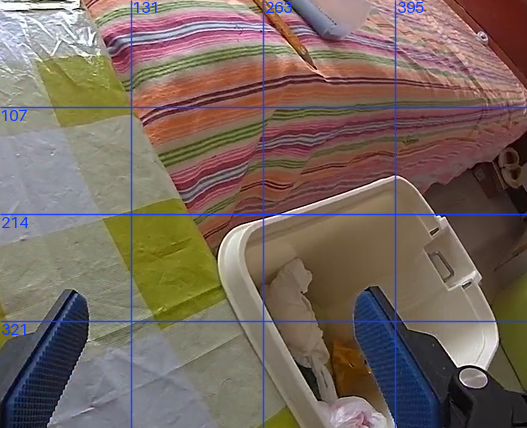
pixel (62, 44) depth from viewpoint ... 21.9 centimetres
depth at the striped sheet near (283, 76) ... 33.4 centimetres
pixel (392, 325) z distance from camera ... 9.8 centimetres
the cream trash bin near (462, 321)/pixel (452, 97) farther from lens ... pixel (452, 97)
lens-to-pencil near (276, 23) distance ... 37.5 centimetres
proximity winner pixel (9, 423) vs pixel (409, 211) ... pixel (9, 423)
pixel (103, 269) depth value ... 16.1 centimetres
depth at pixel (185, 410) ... 14.7 centimetres
